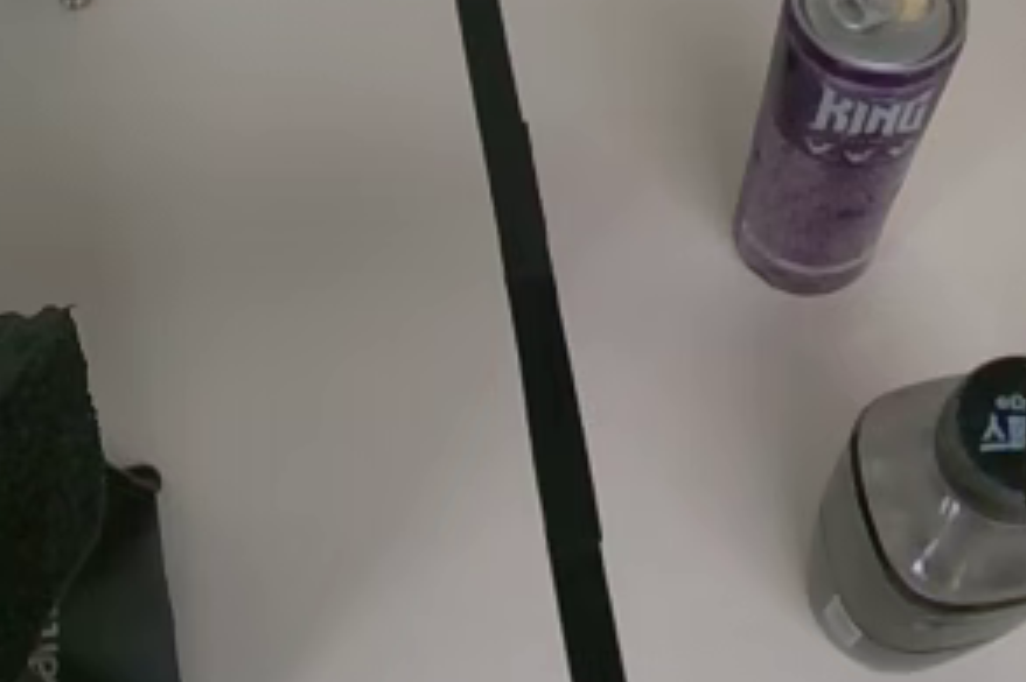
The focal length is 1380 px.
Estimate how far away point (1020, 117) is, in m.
0.582
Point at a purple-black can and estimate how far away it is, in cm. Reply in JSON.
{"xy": [873, 29], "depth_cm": 41.2}
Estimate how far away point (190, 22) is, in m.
0.581
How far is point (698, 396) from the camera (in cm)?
51.7
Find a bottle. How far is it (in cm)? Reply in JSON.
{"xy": [926, 571], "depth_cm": 36.5}
